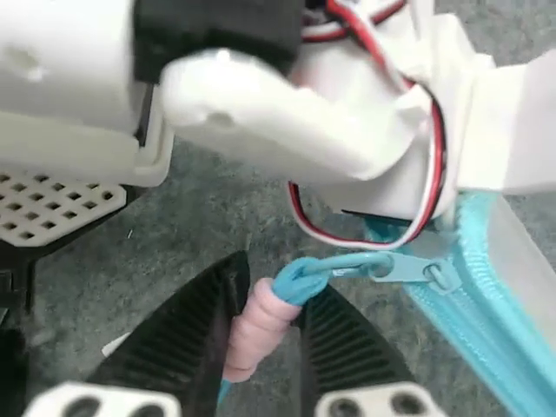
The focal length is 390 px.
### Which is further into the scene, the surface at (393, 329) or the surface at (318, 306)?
The surface at (393, 329).

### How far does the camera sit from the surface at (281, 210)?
Around 25.5 centimeters.

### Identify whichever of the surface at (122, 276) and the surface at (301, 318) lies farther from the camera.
The surface at (122, 276).

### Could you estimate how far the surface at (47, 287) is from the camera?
Around 21.6 centimeters.

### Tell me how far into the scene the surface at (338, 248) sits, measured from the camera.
Around 26.2 centimeters.

